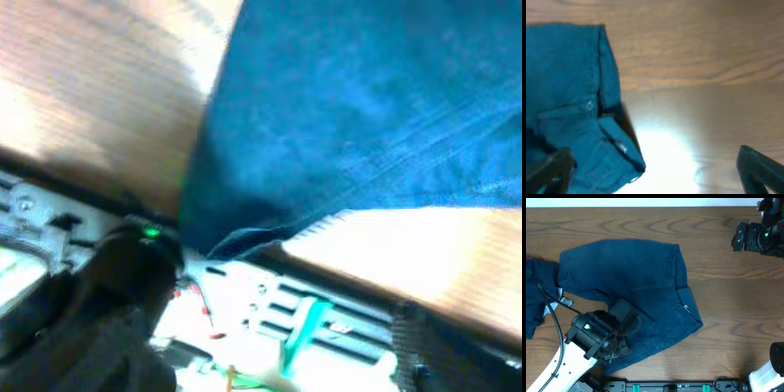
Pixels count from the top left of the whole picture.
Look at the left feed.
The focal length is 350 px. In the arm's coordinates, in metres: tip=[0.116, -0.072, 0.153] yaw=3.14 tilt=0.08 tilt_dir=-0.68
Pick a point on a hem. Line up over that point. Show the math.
Hem: pixel (430, 133)
Where the gripper would land: (283, 153)
Offset right in the image: about 0.094 m
Offset up in the image: about 0.018 m
Image right, in the arm's axes = (cos(yaw), sin(yaw)) = (cos(3.14), sin(3.14)) = (-1.000, 0.002)
Image up, in the arm's axes = (-sin(yaw), cos(yaw)) = (-0.002, -1.000)
Move = offset right * image right + offset up * image up = 0.094 * (-1.000, 0.002) + 0.018 * (-0.002, -1.000) = (-0.094, -0.018) m
New position = tip + move = (0.116, -0.072) + (-0.094, -0.018) = (0.022, -0.090) m
Length of the move = sqrt((-0.094)^2 + (-0.018)^2) = 0.096 m
Lined up already (within 0.02 m)? 0.096 >= 0.02, so no
